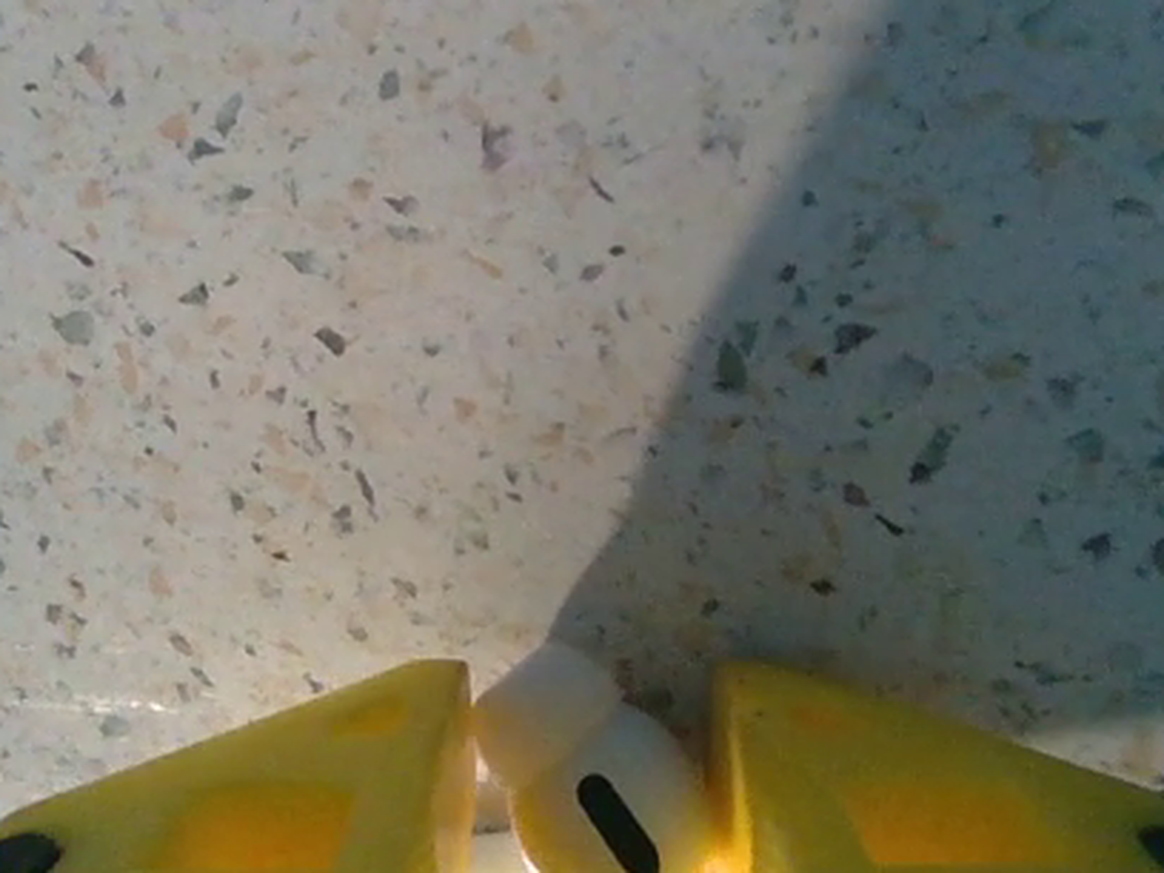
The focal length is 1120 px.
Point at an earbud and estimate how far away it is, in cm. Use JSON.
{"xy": [609, 805], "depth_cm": 8.6}
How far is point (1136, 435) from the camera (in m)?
0.08
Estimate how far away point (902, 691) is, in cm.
8.8
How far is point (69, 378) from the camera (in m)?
0.11
